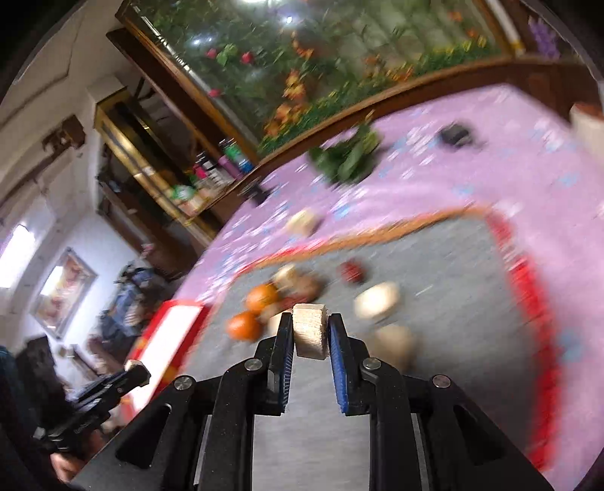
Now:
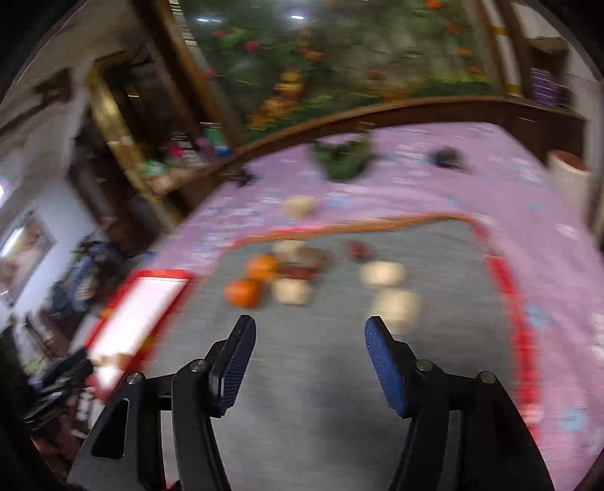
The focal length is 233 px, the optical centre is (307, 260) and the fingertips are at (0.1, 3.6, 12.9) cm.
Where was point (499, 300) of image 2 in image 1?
[515, 312]
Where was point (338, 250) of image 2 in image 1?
[334, 272]
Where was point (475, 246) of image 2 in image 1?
[488, 245]
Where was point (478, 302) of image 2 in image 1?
[489, 319]
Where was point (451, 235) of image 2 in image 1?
[461, 234]
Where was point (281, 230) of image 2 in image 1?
[283, 251]
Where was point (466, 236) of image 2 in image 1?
[478, 233]
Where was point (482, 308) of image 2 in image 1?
[494, 325]
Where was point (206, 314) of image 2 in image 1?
[215, 346]
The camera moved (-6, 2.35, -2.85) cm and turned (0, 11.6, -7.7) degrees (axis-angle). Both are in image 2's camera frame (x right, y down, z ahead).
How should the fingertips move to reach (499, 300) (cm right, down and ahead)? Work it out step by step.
In image 1: (515, 312)
Lens distortion: too large to triangulate
Depth ≈ 14.8 cm
Right of the camera ≈ 16.5 cm
Down from the camera ≈ 3.5 cm
From the fingertips = (right, down, depth) - fingertips = (16.5, 3.5, 14.8) - (0.1, 3.6, 12.9) = (16.4, -0.1, 1.9) cm
Between the fingers? no
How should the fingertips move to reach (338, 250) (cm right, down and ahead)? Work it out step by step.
In image 1: (334, 272)
Lens distortion: small
Without the rotation = (334, 272) rotated by (0, -11.6, 7.7) degrees = (285, 272)
Disparity in x = 285 - 338 = -53 px
Pixels from centre = 285 - 307 = -22 px
Depth = (focal length · move right - pixels from centre · move ahead) / disparity = (233 · (-6) - (-22) · (-2.85)) / (-53) = (-1398 - 62.7) / (-53) = -1460.7 / (-53) = 27.6 cm
Right of the camera = (x - centre x) · depth / focal length = (338 - 307) · 27.6 / 233 = 3.7 cm
Down from the camera = (y - centre y) · depth / focal length = (250 - 260) · 27.6 / 233 = -1.2 cm
From the fingertips = (right, down, depth) - fingertips = (3.7, -1.2, 27.6) - (0.1, 3.6, 12.9) = (3.6, -4.8, 14.7) cm
Between the fingers? no
